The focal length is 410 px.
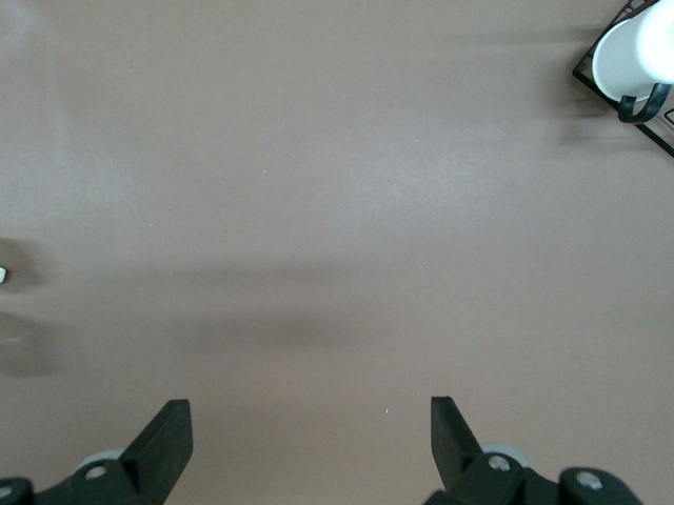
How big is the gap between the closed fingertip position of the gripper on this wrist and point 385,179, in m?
0.450

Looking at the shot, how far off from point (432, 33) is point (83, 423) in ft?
2.548

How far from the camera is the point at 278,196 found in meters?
0.583

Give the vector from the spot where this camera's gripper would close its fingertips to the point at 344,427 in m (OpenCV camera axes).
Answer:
(0.019, 0.204, 0.452)

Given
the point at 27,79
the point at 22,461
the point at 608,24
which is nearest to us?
the point at 608,24

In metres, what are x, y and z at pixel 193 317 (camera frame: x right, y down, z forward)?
(-0.218, 0.094, 0.606)

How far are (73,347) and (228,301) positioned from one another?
0.254 meters

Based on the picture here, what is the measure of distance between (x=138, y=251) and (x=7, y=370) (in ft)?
0.930

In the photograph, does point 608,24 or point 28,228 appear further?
point 28,228

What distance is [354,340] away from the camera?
1.973ft

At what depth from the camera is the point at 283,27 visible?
1.833 feet

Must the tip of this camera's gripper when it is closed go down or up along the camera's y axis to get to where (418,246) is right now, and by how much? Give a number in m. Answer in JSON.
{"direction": "up", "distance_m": 0.070}

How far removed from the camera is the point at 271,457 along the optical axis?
0.625 m

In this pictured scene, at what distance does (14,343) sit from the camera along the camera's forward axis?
619mm

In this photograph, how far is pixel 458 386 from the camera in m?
0.603

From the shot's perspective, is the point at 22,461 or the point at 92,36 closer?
the point at 92,36

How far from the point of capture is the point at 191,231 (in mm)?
593

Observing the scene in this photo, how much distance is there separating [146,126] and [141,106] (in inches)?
1.13

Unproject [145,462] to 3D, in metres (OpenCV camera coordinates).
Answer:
(-0.055, 0.059, 0.115)

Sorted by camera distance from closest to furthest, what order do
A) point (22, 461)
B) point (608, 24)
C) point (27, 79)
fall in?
point (608, 24) < point (27, 79) < point (22, 461)

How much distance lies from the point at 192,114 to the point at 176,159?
0.223ft

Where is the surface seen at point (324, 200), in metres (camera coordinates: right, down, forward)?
(-0.021, -0.077, 0.582)

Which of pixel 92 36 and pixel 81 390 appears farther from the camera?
pixel 81 390

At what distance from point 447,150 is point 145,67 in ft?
1.445

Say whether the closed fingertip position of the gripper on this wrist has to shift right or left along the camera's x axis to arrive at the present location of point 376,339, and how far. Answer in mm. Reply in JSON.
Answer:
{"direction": "right", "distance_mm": 65}

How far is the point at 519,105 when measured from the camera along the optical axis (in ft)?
1.832

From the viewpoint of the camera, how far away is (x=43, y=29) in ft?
1.872
